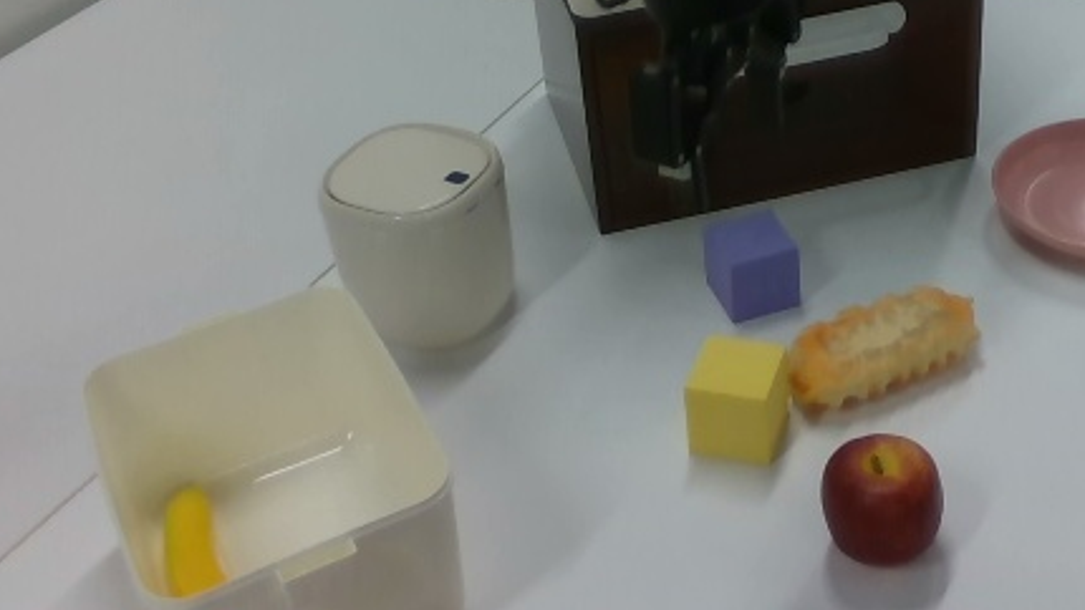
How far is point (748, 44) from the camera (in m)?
0.873
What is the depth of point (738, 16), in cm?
81.5
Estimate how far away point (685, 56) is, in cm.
82.6
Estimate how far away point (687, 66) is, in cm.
82.8
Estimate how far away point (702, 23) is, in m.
0.815
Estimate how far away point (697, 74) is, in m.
0.835
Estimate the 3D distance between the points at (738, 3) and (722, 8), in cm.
0.9
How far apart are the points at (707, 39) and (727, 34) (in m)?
0.021
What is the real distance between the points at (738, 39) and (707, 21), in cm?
5.2
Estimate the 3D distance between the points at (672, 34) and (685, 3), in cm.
2.2
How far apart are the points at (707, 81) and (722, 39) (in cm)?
2.5
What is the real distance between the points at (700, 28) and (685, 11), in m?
0.018
